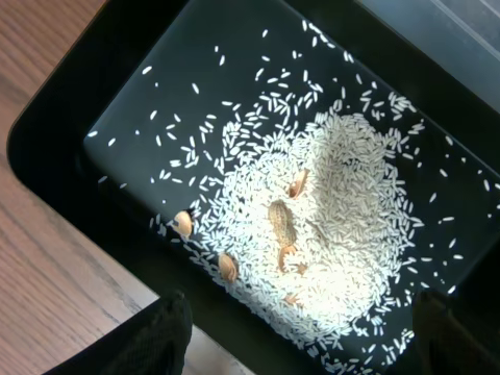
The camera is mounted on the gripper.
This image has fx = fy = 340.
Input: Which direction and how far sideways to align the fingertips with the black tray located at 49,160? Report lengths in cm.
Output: Left: 14.8 centimetres.
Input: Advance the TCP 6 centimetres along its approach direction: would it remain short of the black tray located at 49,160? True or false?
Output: True.
